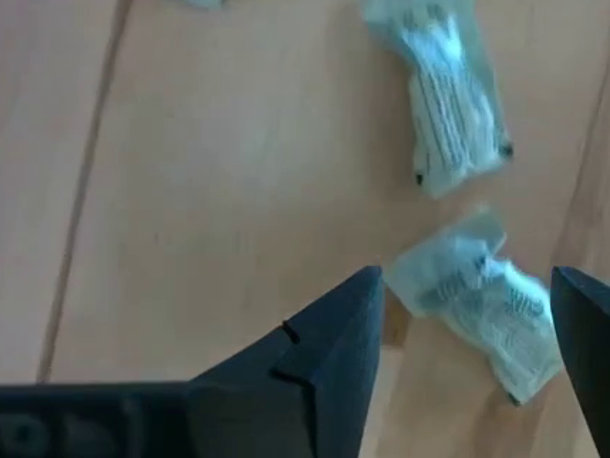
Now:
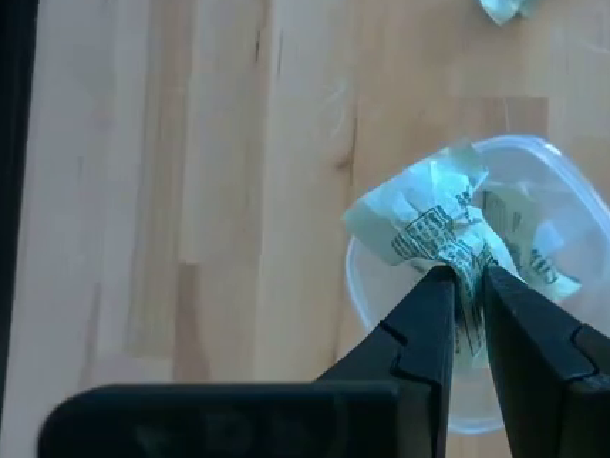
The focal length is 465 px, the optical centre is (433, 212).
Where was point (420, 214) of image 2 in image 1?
moved
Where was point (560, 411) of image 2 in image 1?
on the gripper
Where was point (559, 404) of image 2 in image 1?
on the gripper
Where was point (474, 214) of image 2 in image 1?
moved
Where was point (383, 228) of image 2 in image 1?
moved
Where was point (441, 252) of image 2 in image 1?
moved
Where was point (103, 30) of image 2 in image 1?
out of view
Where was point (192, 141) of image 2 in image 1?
out of view
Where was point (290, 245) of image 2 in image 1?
out of view
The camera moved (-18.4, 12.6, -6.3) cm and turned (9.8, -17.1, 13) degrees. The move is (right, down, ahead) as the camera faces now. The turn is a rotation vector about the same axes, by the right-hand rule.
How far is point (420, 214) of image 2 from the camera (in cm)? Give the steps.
Match in image 1: it moved, so can't triangulate
Depth ≈ 11.3 cm
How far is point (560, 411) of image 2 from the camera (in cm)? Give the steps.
Match in image 1: it moves with the camera, so can't triangulate
Depth ≈ 6.5 cm
